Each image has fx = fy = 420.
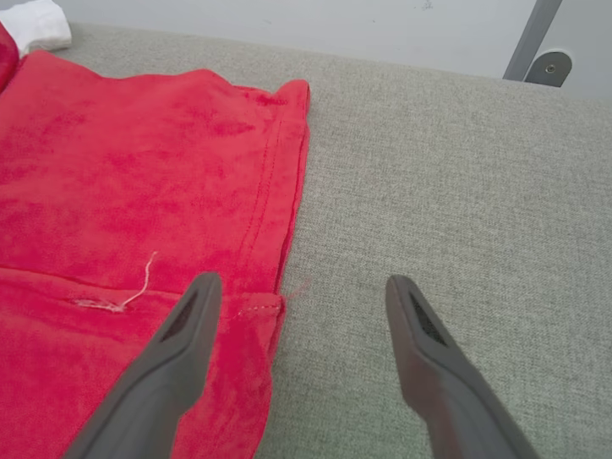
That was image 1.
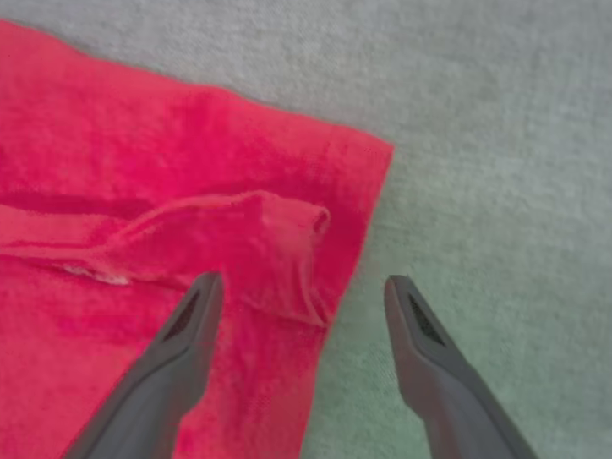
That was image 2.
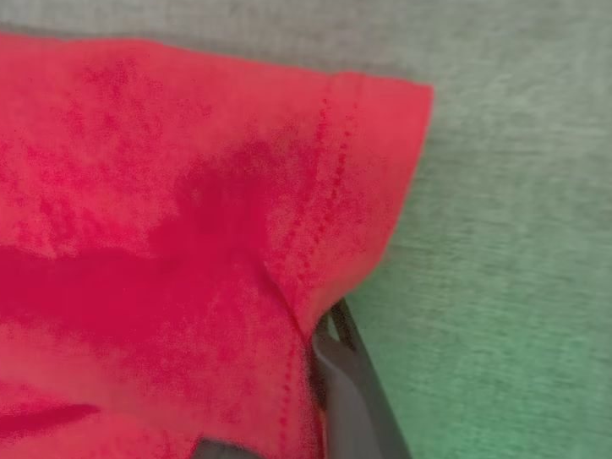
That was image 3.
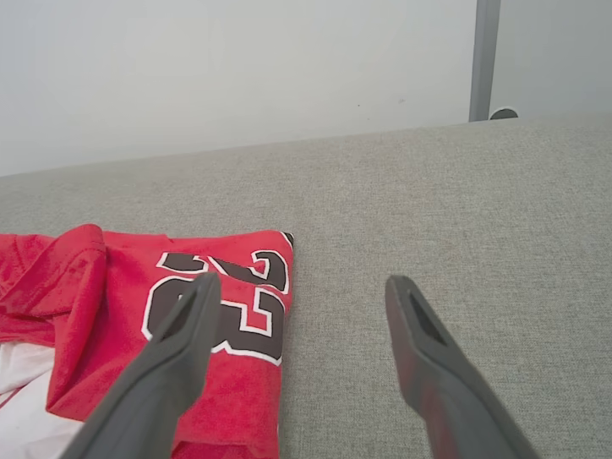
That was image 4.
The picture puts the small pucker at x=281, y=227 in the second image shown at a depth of 4.6 inches.
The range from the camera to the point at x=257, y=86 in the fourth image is 25.7 inches.
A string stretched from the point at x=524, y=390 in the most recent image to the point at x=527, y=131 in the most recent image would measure 11.0 inches.
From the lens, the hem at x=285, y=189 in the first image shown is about 7.9 inches away.
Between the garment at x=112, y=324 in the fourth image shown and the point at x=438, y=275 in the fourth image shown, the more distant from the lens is the point at x=438, y=275 in the fourth image shown.
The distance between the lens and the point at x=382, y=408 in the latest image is 8.7 inches.
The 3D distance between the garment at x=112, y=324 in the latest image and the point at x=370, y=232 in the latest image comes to 7.3 inches.
